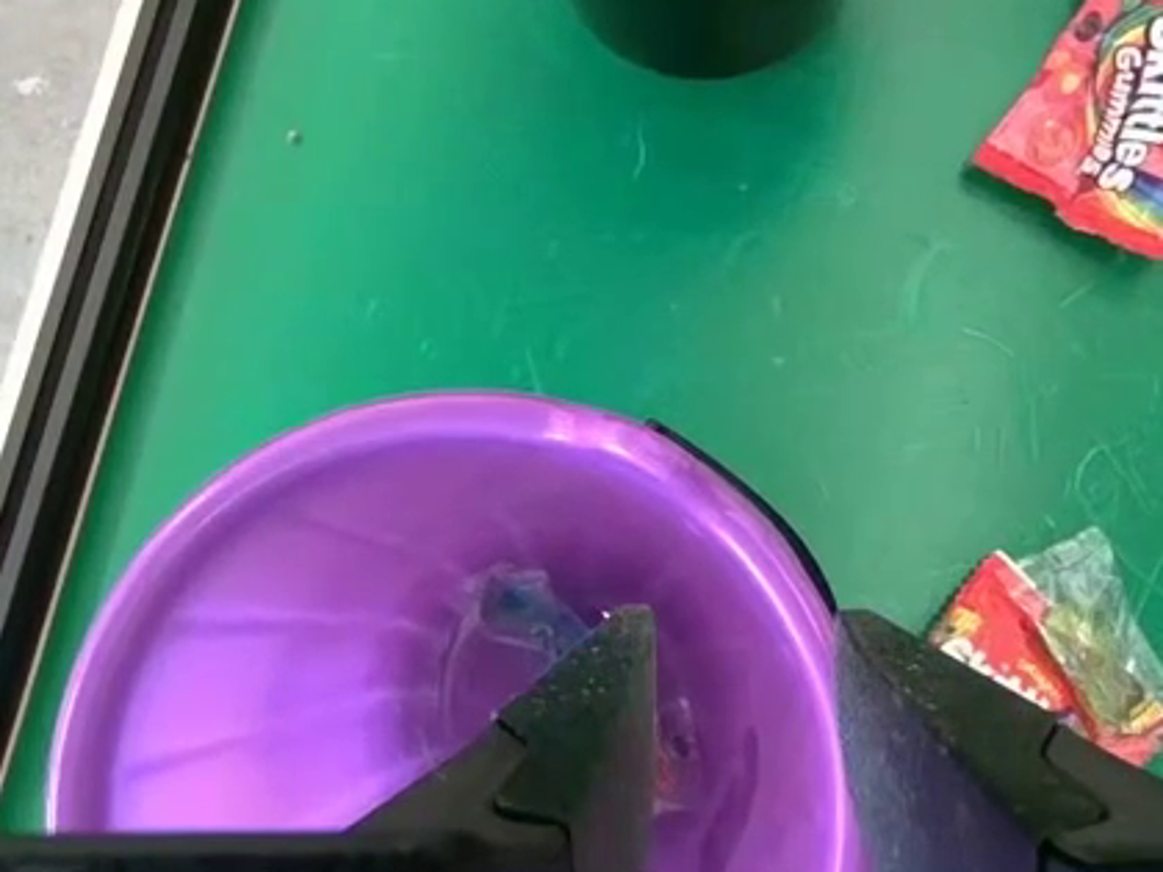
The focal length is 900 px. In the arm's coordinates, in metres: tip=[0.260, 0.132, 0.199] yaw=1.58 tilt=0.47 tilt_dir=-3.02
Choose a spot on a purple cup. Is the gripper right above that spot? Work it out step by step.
Purple cup: at (267, 701)
Going straight down, the gripper lands at: (739, 627)
Offset right in the image ≈ -0.124 m
Offset up in the image ≈ -0.021 m
Image right, in the arm's axes = (cos(yaw), sin(yaw)) = (cos(1.58), sin(1.58)) = (-0.009, 1.000)
Image up, in the arm's axes = (-sin(yaw), cos(yaw)) = (-1.000, -0.009)
Move = offset right · image right + offset up · image up = -0.124 · (-0.009, 1.000) + (-0.021) · (-1.000, -0.009) = (0.022, -0.124) m
Goal = tip + move = (0.260, 0.132) + (0.022, -0.124) = (0.282, 0.008) m
Distance to move = √(0.022² + (-0.124)²) = 0.126 m
Lined up (within 0.02 m)? 0.126 ≥ 0.02, so no
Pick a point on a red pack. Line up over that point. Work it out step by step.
Red pack: at (1153, 76)
Going straight down, the gripper lands at: (739, 627)
Offset right in the image ≈ 0.146 m
Offset up in the image ≈ 0.184 m
Image right, in the arm's axes = (cos(yaw), sin(yaw)) = (cos(1.58), sin(1.58)) = (-0.009, 1.000)
Image up, in the arm's axes = (-sin(yaw), cos(yaw)) = (-1.000, -0.009)
Move = offset right · image right + offset up · image up = 0.146 · (-0.009, 1.000) + 0.184 · (-1.000, -0.009) = (-0.185, 0.144) m
Goal = tip + move = (0.260, 0.132) + (-0.185, 0.144) = (0.075, 0.276) m
Distance to move = √((-0.185)² + 0.144²) = 0.234 m
Already lined up (within 0.02 m)? 0.234 ≥ 0.02, so no
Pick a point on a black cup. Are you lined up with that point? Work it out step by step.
Black cup: at (699, 29)
Going straight down, the gripper lands at: (739, 627)
Offset right in the image ≈ -0.009 m
Offset up in the image ≈ 0.190 m
Image right, in the arm's axes = (cos(yaw), sin(yaw)) = (cos(1.58), sin(1.58)) = (-0.009, 1.000)
Image up, in the arm's axes = (-sin(yaw), cos(yaw)) = (-1.000, -0.009)
Move = offset right · image right + offset up · image up = -0.009 · (-0.009, 1.000) + 0.190 · (-1.000, -0.009) = (-0.190, -0.011) m
Goal = tip + move = (0.260, 0.132) + (-0.190, -0.011) = (0.070, 0.121) m
Distance to move = √((-0.190)² + (-0.011)²) = 0.190 m
Lined up (within 0.02 m)? 0.190 ≥ 0.02, so no
